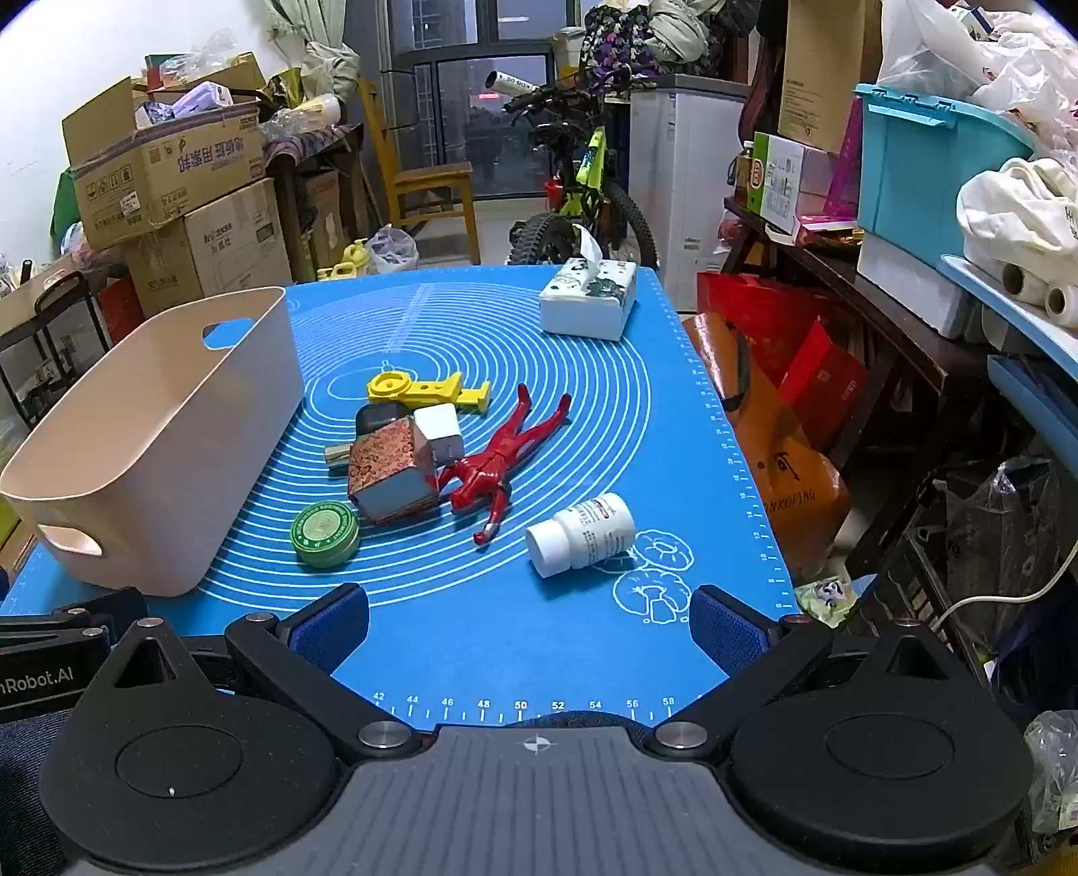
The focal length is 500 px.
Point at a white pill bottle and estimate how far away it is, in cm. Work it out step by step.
Pixel: (579, 532)
Edge pixels: (529, 555), (632, 516)
Size in the image = √((632 - 529)² + (555 - 516)²) = 110 px
Physical size ≈ 6.6 cm
Distance = focal length × physical size / size in the image = 500 × 6.6 / 110 = 30.0 cm
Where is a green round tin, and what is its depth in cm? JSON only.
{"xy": [325, 534], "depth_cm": 31.4}
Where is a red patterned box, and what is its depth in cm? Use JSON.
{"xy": [391, 472], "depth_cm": 32.0}
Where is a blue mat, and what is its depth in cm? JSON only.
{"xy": [506, 639], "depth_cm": 27.7}
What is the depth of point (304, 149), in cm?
112.7
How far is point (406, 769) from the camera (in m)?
0.050
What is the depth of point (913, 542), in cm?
50.8
